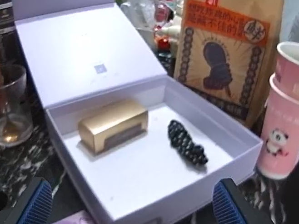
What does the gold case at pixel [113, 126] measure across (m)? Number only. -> 0.057
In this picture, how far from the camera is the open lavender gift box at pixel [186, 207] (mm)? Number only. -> 300
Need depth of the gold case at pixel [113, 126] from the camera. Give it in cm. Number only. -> 40.1
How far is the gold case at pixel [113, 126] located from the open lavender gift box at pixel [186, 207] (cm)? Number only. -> 15.9
